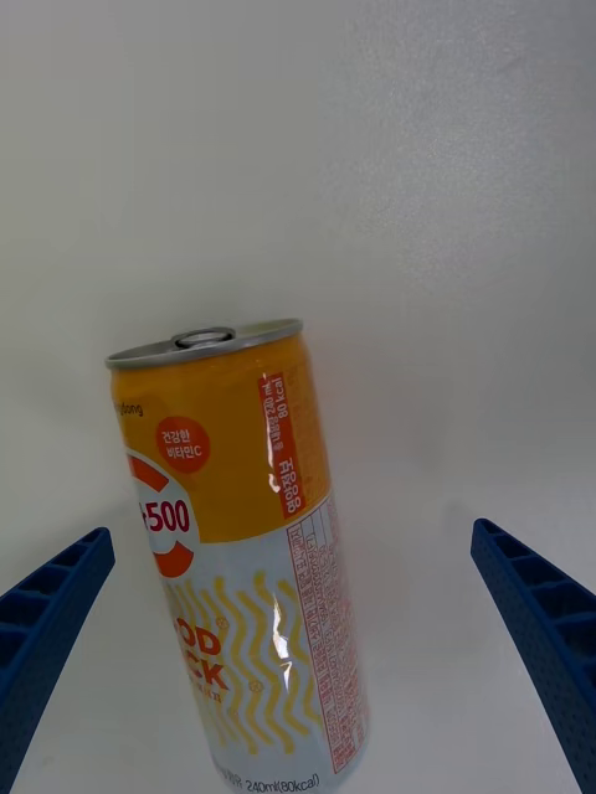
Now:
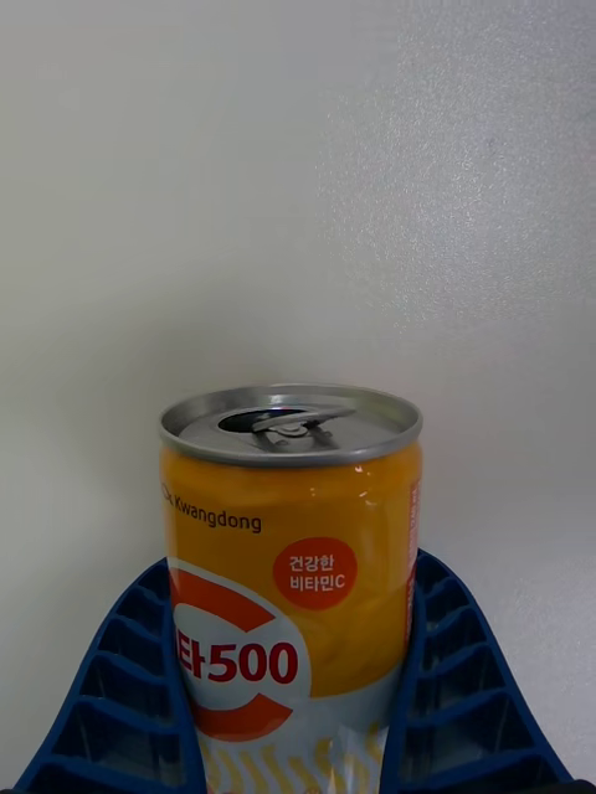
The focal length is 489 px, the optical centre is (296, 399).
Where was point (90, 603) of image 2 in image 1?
[102, 521]
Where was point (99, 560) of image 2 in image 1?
[109, 483]
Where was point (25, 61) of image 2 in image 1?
[21, 43]
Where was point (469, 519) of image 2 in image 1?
[421, 430]
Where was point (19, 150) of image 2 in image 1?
[20, 124]
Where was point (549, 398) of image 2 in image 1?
[483, 321]
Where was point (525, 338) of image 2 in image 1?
[460, 268]
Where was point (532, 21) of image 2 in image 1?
out of view
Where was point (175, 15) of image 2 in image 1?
out of view
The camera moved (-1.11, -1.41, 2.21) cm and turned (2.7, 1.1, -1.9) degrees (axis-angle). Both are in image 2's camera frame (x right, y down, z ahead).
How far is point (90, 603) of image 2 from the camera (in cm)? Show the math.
Same point in image 1: (102, 521)
Lens distortion: small
With the camera's turn undone = (102, 521) rotated by (-2.7, -1.1, 1.9) degrees = (84, 540)
Shift in y = 540 − 603 = -63 px
Pixels from centre = 540 − 399 = 141 px
Depth = (focal length × move down − pixels from centre × move ahead) ÷ shift = (489 × (-1.41) − 141 × 2.21) ÷ (-63) = (-689.49 − 311.61) ÷ (-63) = -1001.1 ÷ (-63) = 15.9 cm
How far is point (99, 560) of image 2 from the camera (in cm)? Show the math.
Same point in image 1: (109, 483)
Lens distortion: small
With the camera's turn undone = (109, 483) rotated by (-2.7, -1.1, 1.9) degrees = (93, 501)
Shift in y = 501 − 560 = -59 px
Pixels from centre = 501 − 399 = 102 px
Depth = (focal length × move down − pixels from centre × move ahead) ÷ shift = (489 × (-1.41) − 102 × 2.21) ÷ (-59) = (-689.49 − 225.42) ÷ (-59) = -914.91 ÷ (-59) = 15.5 cm
